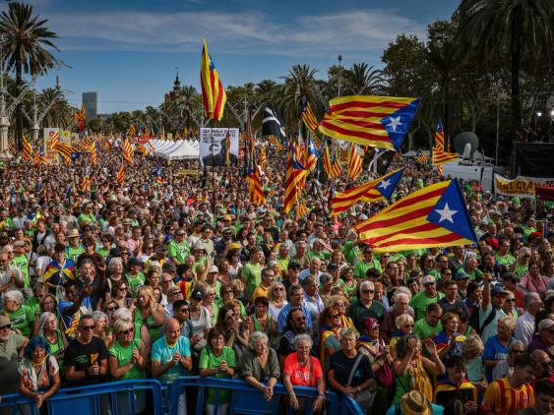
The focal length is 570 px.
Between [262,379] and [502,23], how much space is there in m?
25.1

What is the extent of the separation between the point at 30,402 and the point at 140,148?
4872cm

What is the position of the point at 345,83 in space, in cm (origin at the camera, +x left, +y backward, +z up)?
(-663, -5494, 1201)

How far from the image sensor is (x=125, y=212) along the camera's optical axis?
594 inches

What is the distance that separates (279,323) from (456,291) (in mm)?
2291

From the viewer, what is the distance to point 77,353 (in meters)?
5.49

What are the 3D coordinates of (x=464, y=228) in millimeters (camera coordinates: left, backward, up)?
(-2385, -7290, -269)

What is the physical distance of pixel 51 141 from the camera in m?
31.7

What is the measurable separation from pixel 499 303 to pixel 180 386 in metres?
3.93

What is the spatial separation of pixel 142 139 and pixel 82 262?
4701 centimetres

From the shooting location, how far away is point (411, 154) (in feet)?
196

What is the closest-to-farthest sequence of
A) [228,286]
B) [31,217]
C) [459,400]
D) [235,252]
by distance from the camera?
1. [459,400]
2. [228,286]
3. [235,252]
4. [31,217]

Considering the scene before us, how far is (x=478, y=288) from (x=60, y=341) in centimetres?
517

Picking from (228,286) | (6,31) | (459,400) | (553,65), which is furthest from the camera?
(6,31)

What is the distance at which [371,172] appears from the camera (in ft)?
88.3

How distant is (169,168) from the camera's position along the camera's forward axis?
40.6 metres

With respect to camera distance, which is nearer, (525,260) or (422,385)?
(422,385)

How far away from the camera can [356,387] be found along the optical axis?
5454 mm

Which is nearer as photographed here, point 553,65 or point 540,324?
point 540,324

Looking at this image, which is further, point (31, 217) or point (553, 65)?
point (553, 65)

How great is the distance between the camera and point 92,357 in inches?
218

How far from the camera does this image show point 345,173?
34745 mm

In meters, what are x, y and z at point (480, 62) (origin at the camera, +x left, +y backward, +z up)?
(-10.33, -29.16, 7.37)
